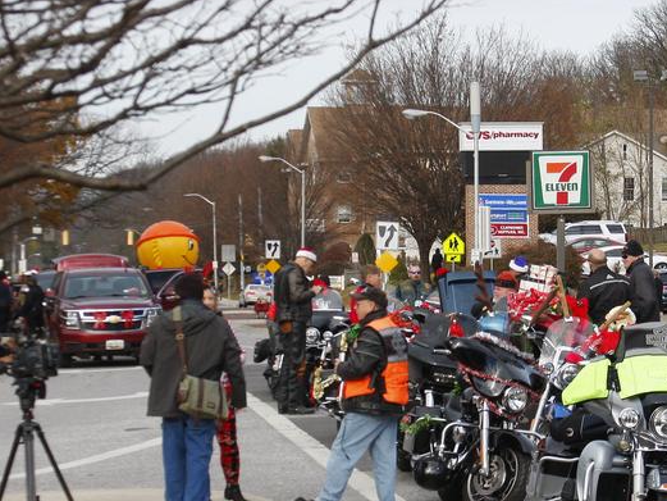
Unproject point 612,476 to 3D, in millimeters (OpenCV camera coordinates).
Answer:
(1701, 1374, 9006)

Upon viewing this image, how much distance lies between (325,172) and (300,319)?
5607cm

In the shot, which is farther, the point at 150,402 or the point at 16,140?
the point at 150,402

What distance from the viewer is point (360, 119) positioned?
5886cm

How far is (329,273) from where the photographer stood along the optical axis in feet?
227

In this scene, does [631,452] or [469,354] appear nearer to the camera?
[631,452]

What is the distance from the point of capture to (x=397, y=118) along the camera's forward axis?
58.7 m

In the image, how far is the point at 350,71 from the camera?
634cm

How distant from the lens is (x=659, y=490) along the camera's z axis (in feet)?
28.0

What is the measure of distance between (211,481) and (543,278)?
3.93m

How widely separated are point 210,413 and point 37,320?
66.5 ft

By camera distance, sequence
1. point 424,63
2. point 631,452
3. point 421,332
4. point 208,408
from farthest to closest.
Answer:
1. point 424,63
2. point 421,332
3. point 208,408
4. point 631,452

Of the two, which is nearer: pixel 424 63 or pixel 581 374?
pixel 581 374

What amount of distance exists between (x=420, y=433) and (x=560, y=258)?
12576 mm

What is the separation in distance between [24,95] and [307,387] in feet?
47.7

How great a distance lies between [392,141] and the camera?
193 feet

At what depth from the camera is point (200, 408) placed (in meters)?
10.7

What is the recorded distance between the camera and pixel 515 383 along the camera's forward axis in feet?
38.2

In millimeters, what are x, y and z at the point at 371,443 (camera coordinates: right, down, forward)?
(287, 1447, 11134)

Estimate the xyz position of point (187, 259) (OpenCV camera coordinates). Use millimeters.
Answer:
(-2582, 161, 26552)

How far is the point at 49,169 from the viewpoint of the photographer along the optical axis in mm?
5430

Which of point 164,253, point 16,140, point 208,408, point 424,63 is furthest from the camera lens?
point 424,63

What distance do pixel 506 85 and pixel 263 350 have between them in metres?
43.0
